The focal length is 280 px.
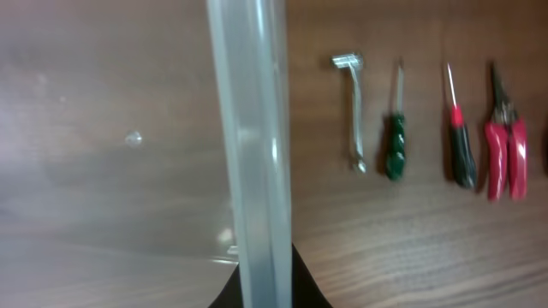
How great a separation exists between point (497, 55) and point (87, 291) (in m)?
0.523

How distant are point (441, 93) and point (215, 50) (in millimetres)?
264

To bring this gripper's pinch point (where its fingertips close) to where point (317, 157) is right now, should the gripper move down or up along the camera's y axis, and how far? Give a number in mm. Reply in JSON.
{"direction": "up", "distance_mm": 31}

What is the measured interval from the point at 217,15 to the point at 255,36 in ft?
0.141

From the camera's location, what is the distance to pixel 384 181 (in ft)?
1.040

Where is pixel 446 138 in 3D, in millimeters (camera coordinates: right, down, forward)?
(206, -20, 332)

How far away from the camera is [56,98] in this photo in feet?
0.796

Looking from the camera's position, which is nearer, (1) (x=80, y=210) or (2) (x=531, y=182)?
(1) (x=80, y=210)

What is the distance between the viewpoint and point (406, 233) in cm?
32.7

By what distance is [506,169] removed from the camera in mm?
350

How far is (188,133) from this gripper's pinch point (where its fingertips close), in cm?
20.0

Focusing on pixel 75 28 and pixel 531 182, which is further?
pixel 531 182

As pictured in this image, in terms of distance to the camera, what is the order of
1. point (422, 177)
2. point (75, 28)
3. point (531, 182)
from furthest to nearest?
point (531, 182)
point (422, 177)
point (75, 28)

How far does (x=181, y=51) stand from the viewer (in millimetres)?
263

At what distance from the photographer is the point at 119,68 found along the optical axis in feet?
0.827

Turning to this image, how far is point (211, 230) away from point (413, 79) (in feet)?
0.911

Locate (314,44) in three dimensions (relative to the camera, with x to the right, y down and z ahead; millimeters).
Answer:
(41, -116, 290)

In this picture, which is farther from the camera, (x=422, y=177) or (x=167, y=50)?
(x=422, y=177)

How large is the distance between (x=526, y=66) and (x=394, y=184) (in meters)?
0.237

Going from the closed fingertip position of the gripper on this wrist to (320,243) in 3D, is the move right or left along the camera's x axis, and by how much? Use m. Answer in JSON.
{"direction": "right", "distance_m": 0.051}

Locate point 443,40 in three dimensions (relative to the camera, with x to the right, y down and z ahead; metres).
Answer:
(0.199, -0.135, 0.324)

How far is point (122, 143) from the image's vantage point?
0.840ft

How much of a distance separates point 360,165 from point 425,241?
13.0 cm

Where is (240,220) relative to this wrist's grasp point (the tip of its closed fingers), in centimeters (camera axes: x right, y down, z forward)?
(-3.6, 3.6, 19.9)

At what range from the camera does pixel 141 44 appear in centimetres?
25.5

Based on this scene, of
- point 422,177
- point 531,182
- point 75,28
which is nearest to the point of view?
point 75,28

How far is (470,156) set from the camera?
31.9cm
